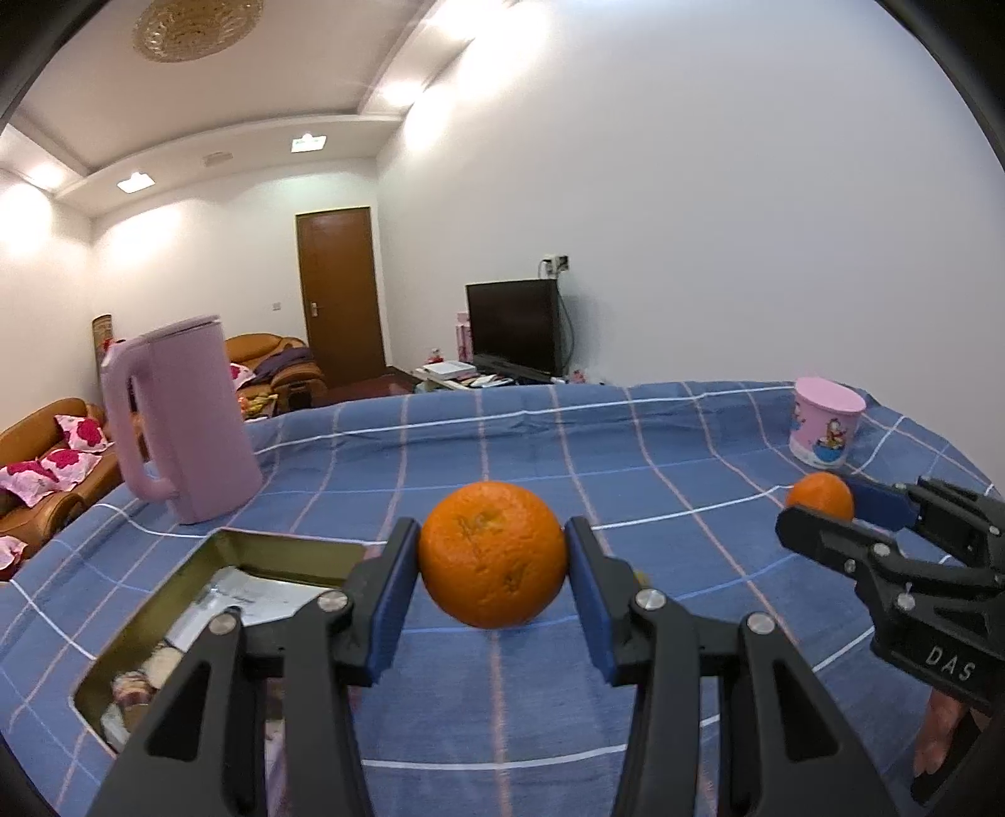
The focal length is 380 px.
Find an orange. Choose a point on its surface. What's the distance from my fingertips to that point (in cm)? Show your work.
Where the fingertips would meet: pixel (491, 530), depth ≈ 13.1 cm
Orange: pixel (490, 543), depth ≈ 10.0 cm
Forward = object depth - fingertip depth = 10.0 - 13.1 = -3.1 cm
Right of the fingertips ≈ 0.0 cm
Down from the fingertips ≈ -0.5 cm
Total distance = sqrt(forward^2 + right^2 + down^2) = sqrt((-3.1)^2 + 0.0^2 + (-0.5)^2) = 3.1 cm
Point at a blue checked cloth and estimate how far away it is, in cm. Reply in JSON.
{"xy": [507, 724], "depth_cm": 14.7}
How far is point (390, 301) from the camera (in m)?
4.040
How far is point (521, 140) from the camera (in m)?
1.597
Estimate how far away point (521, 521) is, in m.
0.105
